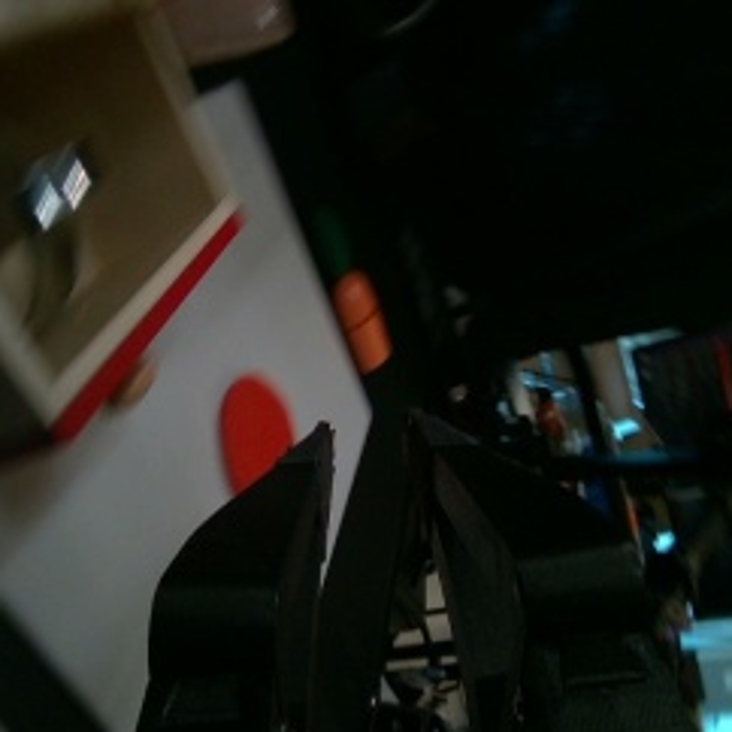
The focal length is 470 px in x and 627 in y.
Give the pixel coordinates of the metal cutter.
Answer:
[52,192]

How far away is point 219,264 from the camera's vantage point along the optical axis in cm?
32.3

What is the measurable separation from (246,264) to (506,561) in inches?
12.09

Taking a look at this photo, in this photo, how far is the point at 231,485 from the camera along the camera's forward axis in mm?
297

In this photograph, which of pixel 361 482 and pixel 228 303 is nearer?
pixel 228 303

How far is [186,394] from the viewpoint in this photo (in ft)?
0.909

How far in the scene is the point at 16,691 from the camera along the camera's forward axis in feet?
0.586

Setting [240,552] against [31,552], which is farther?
[31,552]

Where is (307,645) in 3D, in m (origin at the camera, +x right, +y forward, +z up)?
(-0.013, 0.106, -0.047)

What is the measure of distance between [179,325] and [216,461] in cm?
6.6

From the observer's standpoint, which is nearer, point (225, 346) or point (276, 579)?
point (276, 579)

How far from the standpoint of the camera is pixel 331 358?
0.436 metres

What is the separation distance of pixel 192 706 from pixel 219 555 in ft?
0.058

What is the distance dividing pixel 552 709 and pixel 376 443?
42.3 centimetres

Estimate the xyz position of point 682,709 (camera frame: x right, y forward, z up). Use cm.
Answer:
(4.3, 6.4, -3.5)

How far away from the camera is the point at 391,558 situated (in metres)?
0.476

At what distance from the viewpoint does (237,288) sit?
33.6 centimetres

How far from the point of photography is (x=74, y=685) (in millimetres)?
196
